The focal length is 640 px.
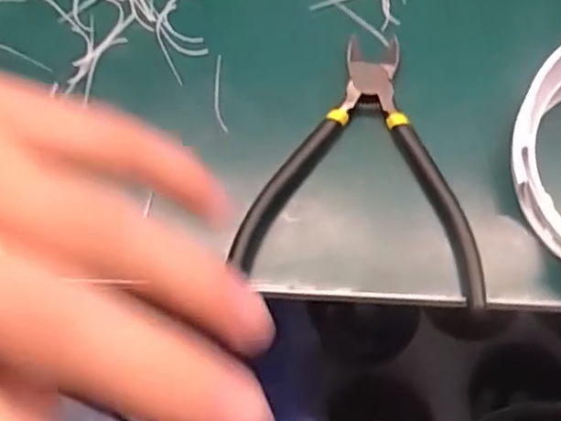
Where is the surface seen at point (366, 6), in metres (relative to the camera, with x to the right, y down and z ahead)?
(0.048, -0.114, 0.350)

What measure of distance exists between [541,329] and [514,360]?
4.0 cm

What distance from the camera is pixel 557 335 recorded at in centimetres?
59.1

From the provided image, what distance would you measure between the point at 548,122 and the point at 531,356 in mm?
356

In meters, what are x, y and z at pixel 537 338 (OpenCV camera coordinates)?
(0.247, 0.123, 0.600)

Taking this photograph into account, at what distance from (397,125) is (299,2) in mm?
94

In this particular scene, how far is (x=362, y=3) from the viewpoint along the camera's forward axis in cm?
35.1

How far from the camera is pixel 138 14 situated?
0.363 metres

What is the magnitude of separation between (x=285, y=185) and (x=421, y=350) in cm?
36.5

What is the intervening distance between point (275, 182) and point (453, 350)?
379 millimetres

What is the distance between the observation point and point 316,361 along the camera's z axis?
58.4cm

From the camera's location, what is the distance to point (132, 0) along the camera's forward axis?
36.6 cm

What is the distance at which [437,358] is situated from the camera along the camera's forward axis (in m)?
0.618

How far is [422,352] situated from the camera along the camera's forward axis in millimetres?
619

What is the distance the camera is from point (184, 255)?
0.144 m

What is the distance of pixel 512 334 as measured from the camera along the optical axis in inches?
23.83

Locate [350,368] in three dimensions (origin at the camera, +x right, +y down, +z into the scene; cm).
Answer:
(6.8, 15.0, 62.2)
